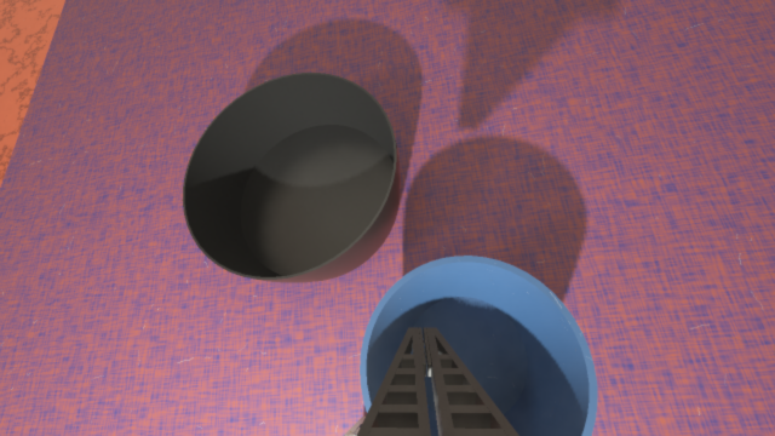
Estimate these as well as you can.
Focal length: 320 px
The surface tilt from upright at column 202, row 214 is 4 degrees.
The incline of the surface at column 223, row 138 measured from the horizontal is 86 degrees.
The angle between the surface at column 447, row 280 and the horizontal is 79 degrees.
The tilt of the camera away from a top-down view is 22 degrees.
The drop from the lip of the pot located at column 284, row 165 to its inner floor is 0.07 m.
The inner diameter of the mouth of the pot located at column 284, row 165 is 0.19 m.
